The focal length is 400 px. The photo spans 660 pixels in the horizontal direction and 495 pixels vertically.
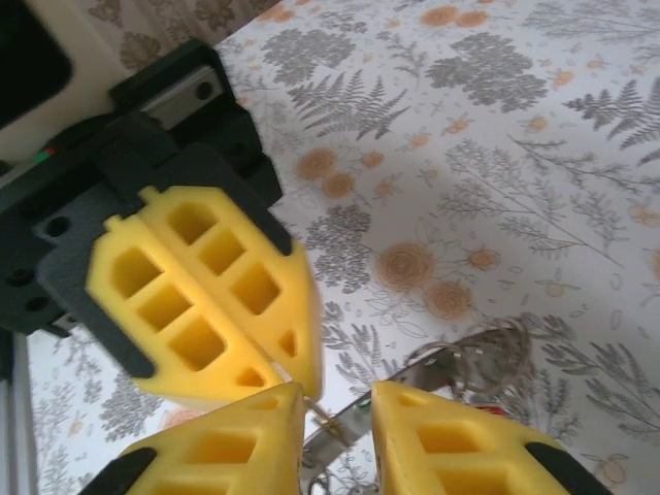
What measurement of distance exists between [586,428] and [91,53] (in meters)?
0.260

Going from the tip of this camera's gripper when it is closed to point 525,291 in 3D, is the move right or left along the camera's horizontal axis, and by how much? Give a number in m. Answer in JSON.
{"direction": "right", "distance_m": 0.121}

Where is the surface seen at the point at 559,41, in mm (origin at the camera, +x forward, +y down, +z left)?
(368, -190, -209)

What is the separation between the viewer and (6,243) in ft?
0.337

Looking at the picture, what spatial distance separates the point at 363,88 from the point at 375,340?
280mm

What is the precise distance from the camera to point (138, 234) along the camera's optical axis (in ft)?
0.319

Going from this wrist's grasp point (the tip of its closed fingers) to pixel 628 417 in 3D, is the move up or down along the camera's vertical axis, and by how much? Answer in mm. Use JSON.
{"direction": "down", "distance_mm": 51}

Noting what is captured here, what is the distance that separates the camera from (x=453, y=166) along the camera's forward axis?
329mm

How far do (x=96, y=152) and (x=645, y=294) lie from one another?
27.9 centimetres

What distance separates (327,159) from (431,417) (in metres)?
0.332

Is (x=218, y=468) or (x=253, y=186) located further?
(x=253, y=186)

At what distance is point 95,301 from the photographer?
0.306 feet

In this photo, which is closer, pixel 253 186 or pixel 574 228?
pixel 253 186

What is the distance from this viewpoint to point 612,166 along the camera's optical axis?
11.09 inches

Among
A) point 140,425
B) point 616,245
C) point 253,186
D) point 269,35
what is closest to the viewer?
point 253,186

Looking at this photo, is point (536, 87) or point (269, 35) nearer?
point (536, 87)

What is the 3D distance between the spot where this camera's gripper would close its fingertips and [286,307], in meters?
0.025

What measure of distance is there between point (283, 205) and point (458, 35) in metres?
0.264

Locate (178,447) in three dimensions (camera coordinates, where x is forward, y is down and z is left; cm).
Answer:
(6.4, 3.2, 2.5)

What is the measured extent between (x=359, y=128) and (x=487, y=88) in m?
0.122

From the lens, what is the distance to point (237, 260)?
0.101m

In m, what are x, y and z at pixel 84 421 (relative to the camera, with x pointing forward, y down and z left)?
(0.309, 0.135, 0.194)

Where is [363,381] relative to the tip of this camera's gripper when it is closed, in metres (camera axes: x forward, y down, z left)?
(0.163, 0.050, -0.018)

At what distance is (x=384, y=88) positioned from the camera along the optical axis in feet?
1.361

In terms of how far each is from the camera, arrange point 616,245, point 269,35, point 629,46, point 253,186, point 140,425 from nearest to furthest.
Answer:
point 253,186, point 616,245, point 140,425, point 629,46, point 269,35

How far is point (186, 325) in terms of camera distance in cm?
9.5

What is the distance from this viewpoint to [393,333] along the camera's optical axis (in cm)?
26.8
